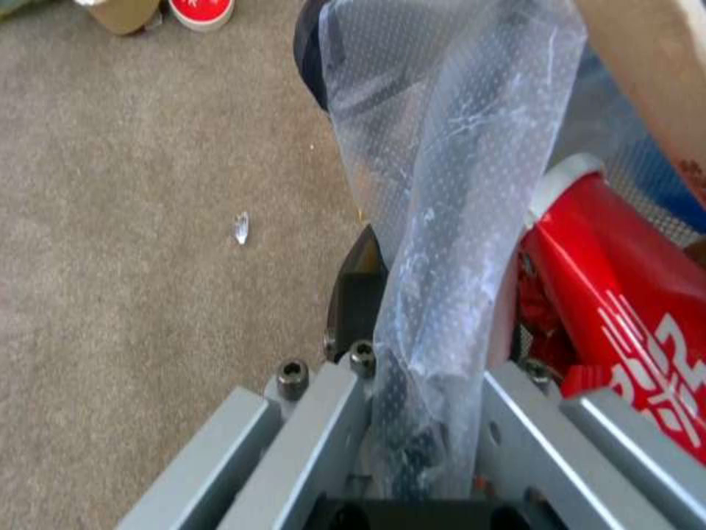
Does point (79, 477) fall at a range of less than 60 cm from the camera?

Yes.

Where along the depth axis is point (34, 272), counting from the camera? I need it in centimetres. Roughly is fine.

About 45 cm.

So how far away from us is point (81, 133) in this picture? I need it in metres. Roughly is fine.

About 0.53 m.

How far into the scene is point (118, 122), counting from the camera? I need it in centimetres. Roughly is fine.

About 54 cm.

